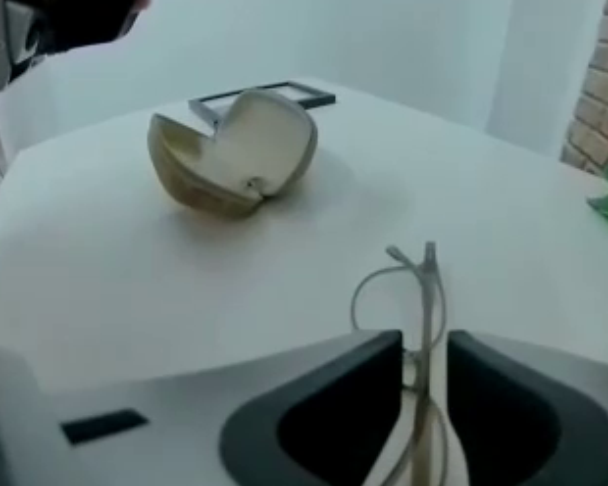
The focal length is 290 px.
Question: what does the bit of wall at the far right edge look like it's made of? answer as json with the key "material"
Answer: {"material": "brick"}

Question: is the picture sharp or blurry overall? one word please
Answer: blurry

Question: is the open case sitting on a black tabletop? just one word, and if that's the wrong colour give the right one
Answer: white

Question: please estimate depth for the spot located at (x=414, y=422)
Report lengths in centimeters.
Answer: 13.0

